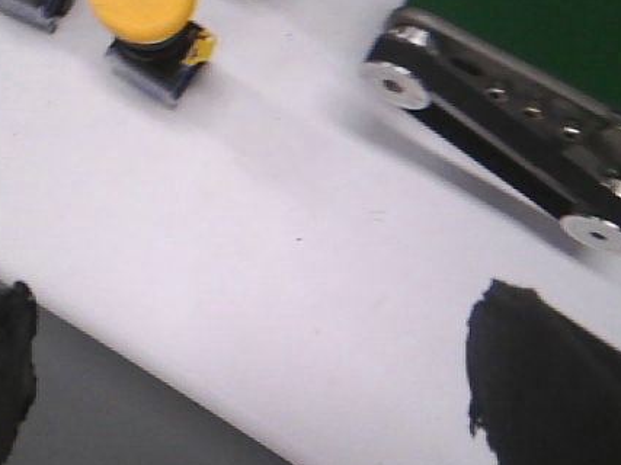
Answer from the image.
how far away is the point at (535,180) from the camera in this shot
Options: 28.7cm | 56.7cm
28.7cm

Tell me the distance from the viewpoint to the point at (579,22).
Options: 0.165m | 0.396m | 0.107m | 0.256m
0.256m

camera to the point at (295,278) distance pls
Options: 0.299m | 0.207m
0.299m

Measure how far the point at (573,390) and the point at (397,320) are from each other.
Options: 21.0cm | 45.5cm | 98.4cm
21.0cm

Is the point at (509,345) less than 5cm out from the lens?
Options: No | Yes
No

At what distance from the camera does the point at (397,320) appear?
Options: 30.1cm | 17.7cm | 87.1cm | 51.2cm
30.1cm

